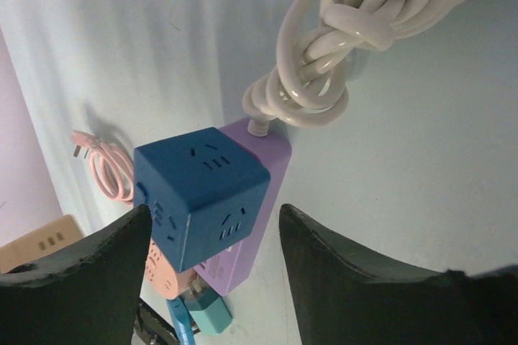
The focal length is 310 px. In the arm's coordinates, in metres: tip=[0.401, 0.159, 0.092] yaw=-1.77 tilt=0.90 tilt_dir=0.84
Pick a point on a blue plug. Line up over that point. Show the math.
Blue plug: pixel (201, 179)
Spot straight below the gripper: (311, 159)
Offset right in the image: about -0.022 m
Offset up in the image: about 0.005 m (measured parallel to the ground, though from here the point appears below the landing spot)
Image right, in the arm's axes = (cos(yaw), sin(yaw)) = (cos(-1.77), sin(-1.77)) = (-0.198, -0.980)
Image up, in the arm's axes = (-sin(yaw), cos(yaw)) = (0.980, -0.198)
Move = offset right * image right + offset up * image up = -0.022 * (-0.198, -0.980) + 0.005 * (0.980, -0.198) = (0.009, 0.021) m
Target = tip + move = (0.401, 0.159) + (0.009, 0.021) = (0.410, 0.180) m
Length of the move = sqrt(0.009^2 + 0.021^2) = 0.023 m
Already lined up (within 0.02 m)? 0.023 >= 0.02, so no
